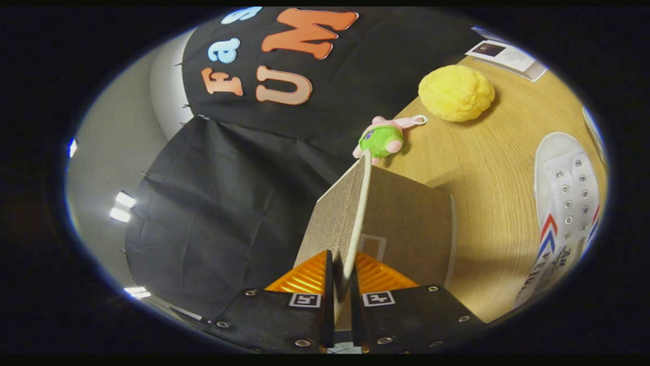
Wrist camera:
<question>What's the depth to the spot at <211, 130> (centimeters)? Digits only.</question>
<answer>83.9</answer>
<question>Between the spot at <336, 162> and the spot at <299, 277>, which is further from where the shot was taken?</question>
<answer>spot at <336, 162></answer>
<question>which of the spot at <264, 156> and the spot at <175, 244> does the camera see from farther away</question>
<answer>spot at <264, 156></answer>
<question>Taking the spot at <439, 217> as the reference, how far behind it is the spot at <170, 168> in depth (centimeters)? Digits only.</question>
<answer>48.3</answer>
